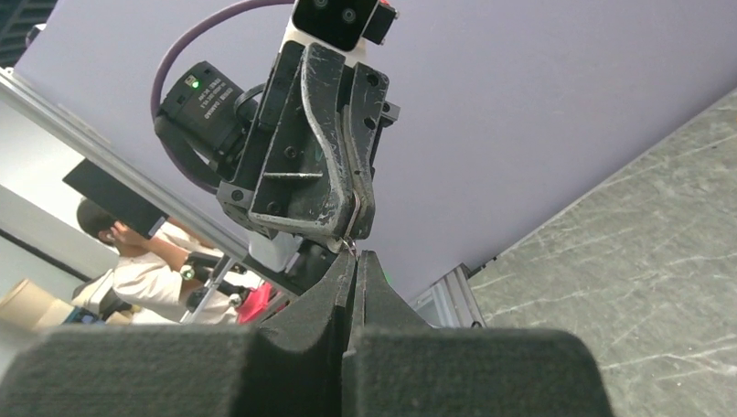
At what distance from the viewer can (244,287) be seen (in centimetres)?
152.3

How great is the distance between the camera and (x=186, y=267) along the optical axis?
138.1cm

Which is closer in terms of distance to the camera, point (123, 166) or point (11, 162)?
point (123, 166)

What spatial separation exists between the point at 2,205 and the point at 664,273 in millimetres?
3533

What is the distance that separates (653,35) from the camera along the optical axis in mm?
690

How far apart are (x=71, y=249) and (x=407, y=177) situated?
3.02 metres

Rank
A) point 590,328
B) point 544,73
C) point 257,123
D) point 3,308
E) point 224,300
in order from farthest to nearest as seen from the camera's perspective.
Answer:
point 3,308, point 224,300, point 544,73, point 590,328, point 257,123

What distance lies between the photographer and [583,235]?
0.74 metres

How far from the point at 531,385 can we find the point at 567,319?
0.72 metres

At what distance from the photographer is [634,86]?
2.400 feet

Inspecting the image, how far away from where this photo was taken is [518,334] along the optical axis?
3.3 centimetres

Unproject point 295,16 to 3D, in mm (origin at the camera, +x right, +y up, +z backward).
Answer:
(-42, 111, -227)

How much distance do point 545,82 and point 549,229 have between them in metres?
0.29

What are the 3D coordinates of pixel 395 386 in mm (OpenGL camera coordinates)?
(2, -14, -30)

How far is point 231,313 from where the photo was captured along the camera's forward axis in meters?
1.52

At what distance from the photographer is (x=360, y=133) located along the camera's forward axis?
0.625 ft

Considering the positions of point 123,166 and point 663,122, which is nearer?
point 123,166

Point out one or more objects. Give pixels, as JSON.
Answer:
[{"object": "small wire keyring", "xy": [348, 242]}]
